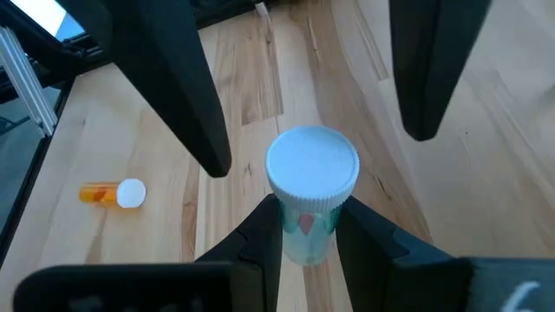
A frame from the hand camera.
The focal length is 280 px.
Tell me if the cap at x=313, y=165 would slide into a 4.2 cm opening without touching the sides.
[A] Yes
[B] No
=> A
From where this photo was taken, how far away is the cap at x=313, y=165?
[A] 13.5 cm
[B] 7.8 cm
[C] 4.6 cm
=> B
